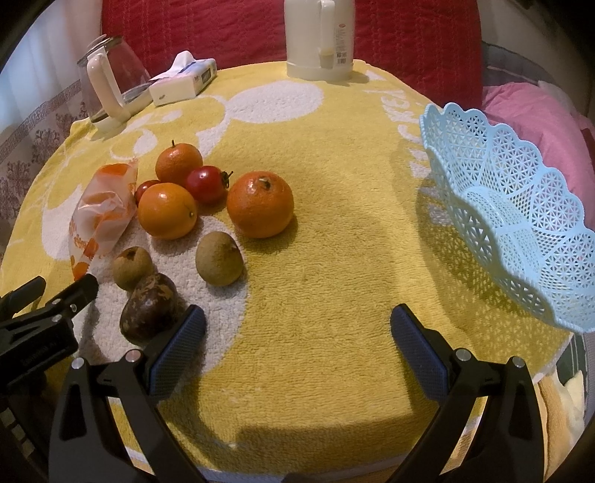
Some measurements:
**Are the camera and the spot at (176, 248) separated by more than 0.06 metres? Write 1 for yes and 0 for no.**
1

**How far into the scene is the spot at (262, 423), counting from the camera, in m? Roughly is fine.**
0.08 metres.

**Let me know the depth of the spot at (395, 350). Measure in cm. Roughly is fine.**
10 centimetres.

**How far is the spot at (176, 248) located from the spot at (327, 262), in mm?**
99 millimetres.

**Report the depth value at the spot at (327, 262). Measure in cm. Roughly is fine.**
13 centimetres.

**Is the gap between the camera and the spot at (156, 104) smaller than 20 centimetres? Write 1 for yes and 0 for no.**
0

